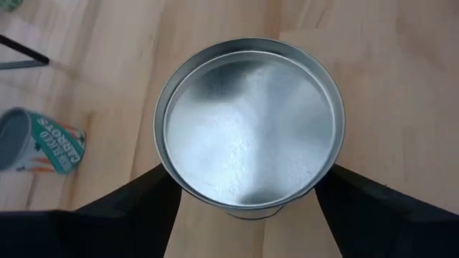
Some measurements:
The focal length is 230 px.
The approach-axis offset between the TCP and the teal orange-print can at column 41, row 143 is 0.11 metres.
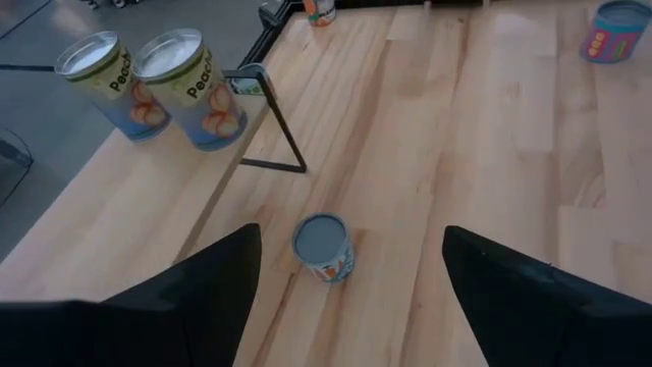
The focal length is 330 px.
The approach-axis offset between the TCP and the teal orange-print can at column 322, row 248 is 0.22 metres.
